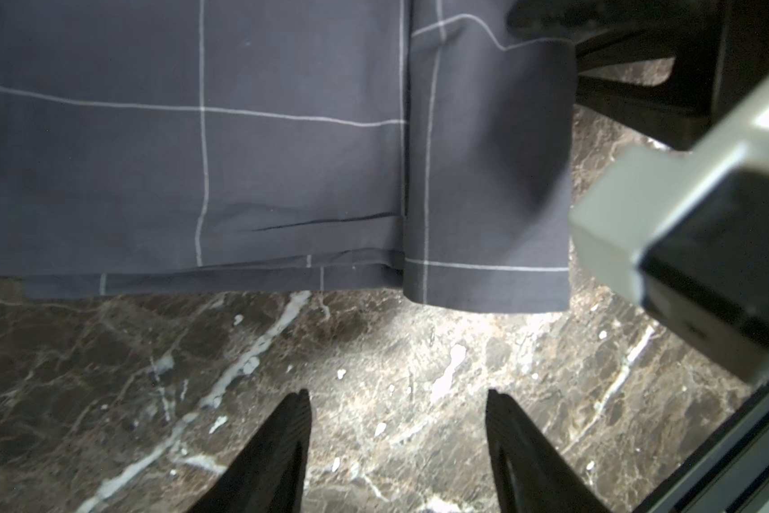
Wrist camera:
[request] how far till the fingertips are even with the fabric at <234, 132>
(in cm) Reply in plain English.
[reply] Along the tool axis, the fabric at <234, 132> sits beyond the tool tip by 6 cm.
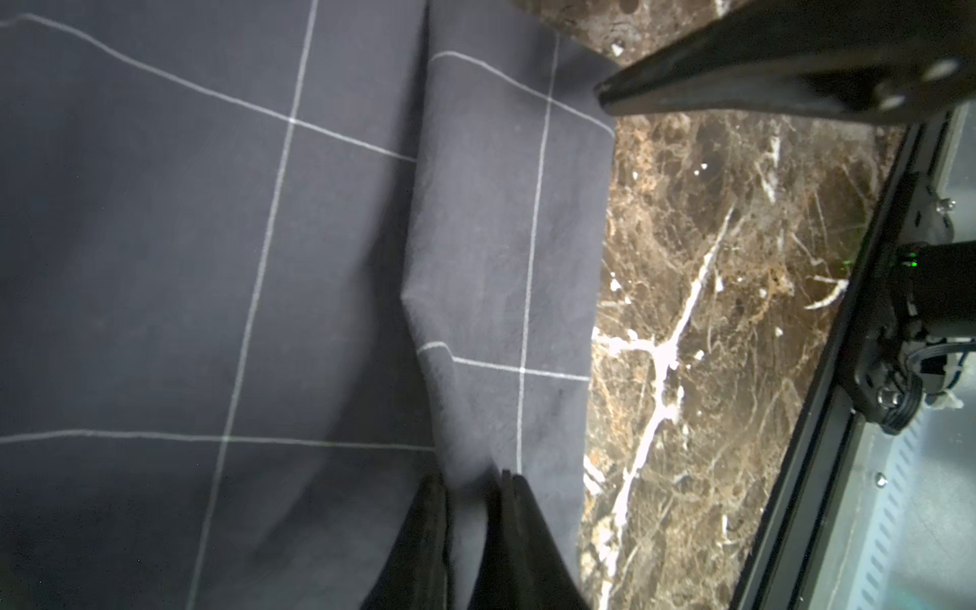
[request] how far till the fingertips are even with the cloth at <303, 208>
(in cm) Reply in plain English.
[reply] Along the tool axis, the cloth at <303, 208> sits beyond the tool tip by 5 cm.
